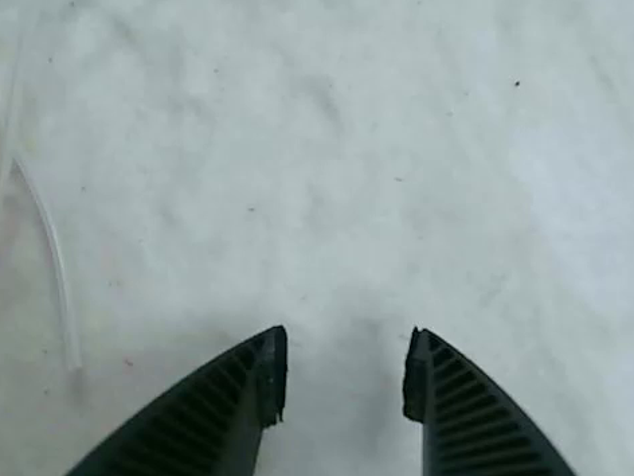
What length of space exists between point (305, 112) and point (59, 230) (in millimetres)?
85

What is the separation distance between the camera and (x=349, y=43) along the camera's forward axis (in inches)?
7.88

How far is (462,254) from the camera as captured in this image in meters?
0.19

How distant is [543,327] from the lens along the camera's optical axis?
18.8cm

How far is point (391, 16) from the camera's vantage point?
20.1 centimetres

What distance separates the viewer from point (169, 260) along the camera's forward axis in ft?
0.62

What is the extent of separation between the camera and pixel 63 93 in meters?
0.20

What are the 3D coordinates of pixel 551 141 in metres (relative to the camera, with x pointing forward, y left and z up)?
(0.197, -0.076, 0.031)

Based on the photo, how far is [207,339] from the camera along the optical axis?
18.6cm

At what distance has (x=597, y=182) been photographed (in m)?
0.20

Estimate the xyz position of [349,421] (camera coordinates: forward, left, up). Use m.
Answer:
(0.183, -0.010, -0.056)

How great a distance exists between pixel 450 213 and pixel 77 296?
11.9cm

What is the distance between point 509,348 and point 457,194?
0.168 ft

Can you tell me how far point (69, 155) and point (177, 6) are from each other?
6.0 cm

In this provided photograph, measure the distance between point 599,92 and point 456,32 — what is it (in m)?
0.05

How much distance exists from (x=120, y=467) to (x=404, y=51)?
156mm

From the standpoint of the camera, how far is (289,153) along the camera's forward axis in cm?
19.5

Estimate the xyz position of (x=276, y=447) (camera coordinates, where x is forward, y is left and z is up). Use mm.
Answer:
(182, 12, -63)
